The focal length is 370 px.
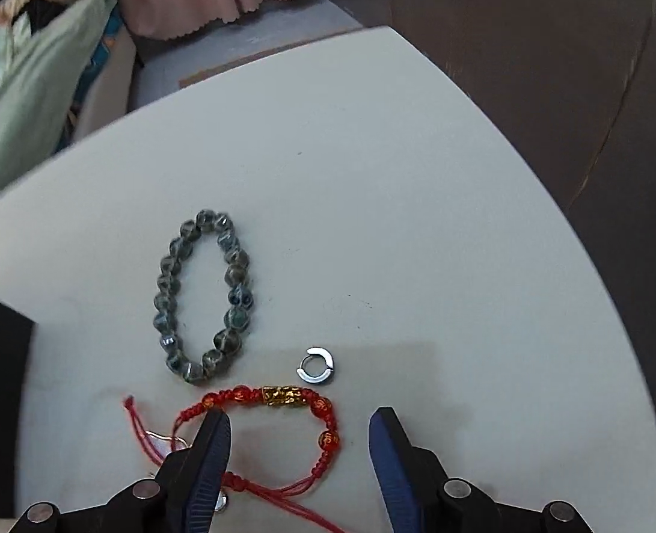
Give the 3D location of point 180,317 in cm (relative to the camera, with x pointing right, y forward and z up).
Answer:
(-6.4, 15.1, -2.1)

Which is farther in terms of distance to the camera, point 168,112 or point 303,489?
point 168,112

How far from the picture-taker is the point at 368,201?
0.165m

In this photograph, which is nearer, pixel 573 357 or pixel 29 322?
pixel 573 357

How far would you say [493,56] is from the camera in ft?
1.914

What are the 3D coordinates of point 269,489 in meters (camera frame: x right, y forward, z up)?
(-0.019, 0.110, -0.076)

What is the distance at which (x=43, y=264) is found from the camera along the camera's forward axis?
0.184 m

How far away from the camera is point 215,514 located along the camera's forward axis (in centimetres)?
10.7

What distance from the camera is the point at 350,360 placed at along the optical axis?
13.1 centimetres

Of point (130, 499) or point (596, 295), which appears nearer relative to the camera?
point (130, 499)

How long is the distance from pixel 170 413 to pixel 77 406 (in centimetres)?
5.5

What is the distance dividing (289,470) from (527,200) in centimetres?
15.2

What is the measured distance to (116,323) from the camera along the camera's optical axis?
0.154 m

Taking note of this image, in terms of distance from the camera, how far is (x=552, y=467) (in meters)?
0.097

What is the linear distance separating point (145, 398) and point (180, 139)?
0.159 m

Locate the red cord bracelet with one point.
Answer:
(284, 411)

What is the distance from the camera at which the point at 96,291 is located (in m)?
0.166

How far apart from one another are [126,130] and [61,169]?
2.54 inches
